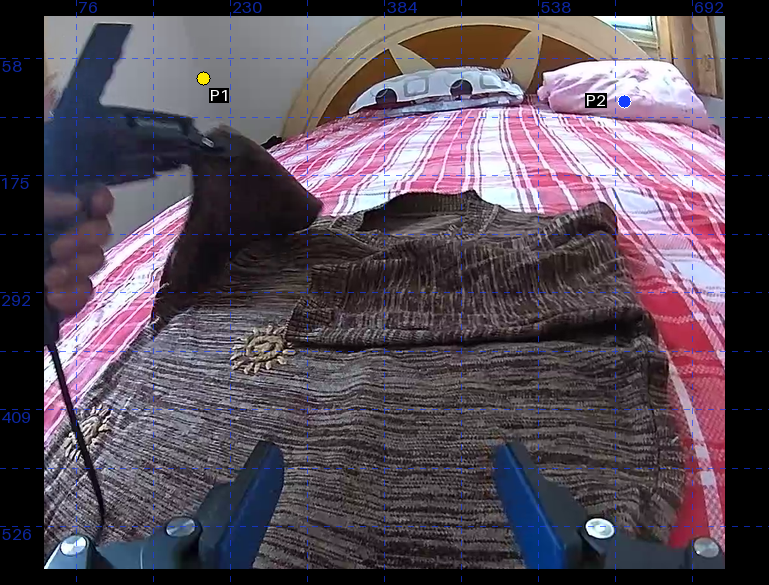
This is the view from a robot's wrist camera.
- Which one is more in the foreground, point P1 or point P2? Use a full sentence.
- In this photo, of point P1 and point P2, the one closer to the camera is point P2.
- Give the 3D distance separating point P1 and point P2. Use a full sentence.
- The segment joining point P1 and point P2 has a length of 206.4 cm.
